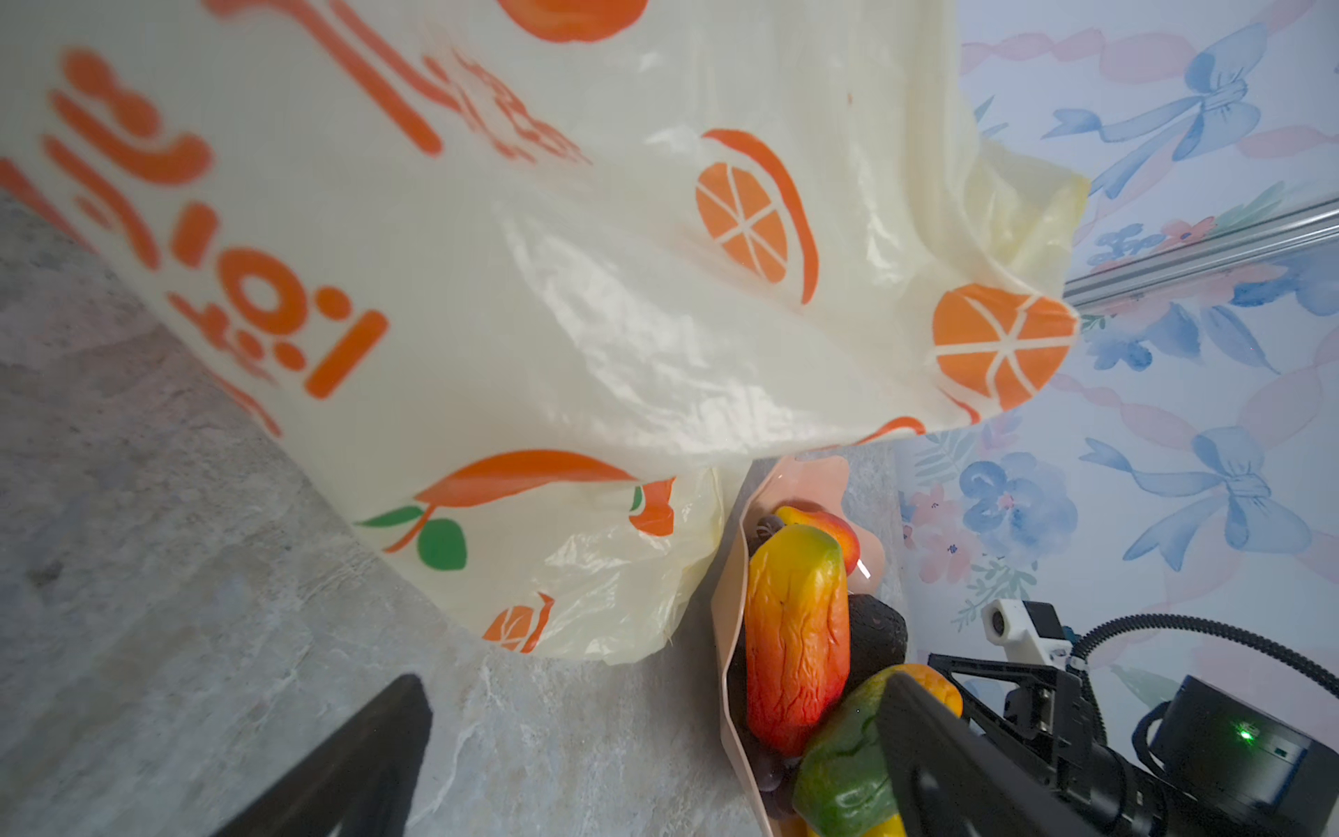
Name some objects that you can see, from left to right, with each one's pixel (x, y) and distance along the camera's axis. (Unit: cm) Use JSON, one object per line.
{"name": "red yellow mango", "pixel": [796, 614], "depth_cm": 21.1}
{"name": "red yellow mango", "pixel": [835, 526], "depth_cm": 33.1}
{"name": "green orange papaya", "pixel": [842, 788], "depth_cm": 20.3}

